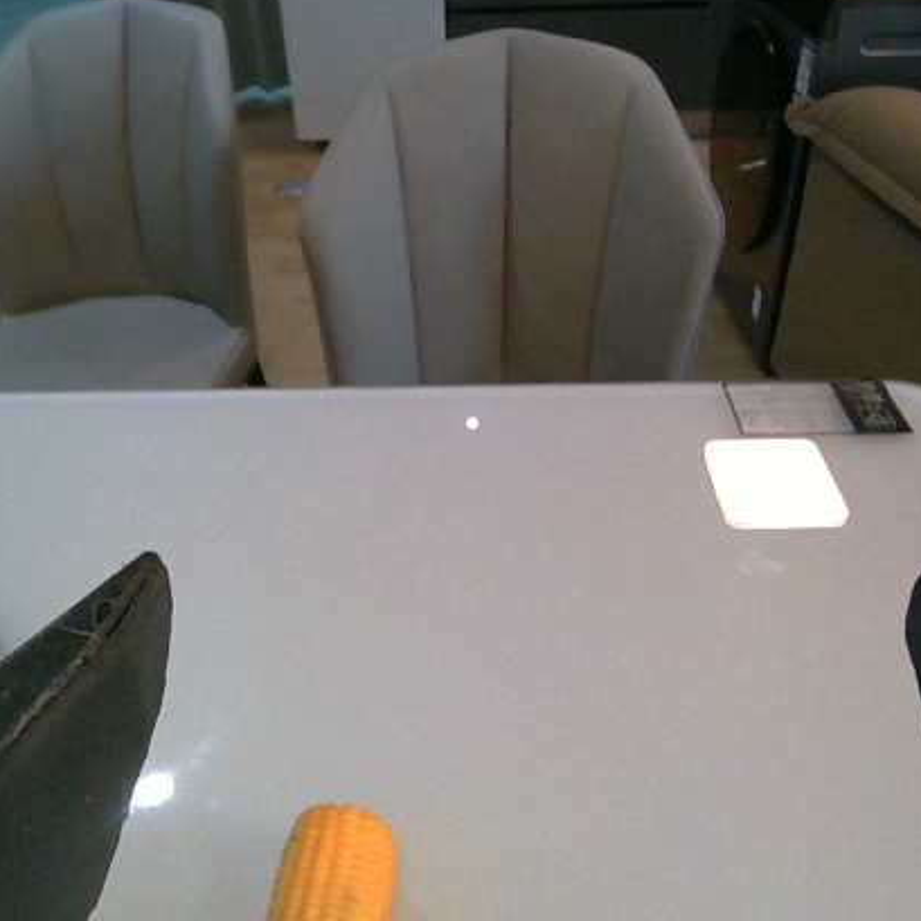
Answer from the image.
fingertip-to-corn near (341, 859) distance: 327 millimeters
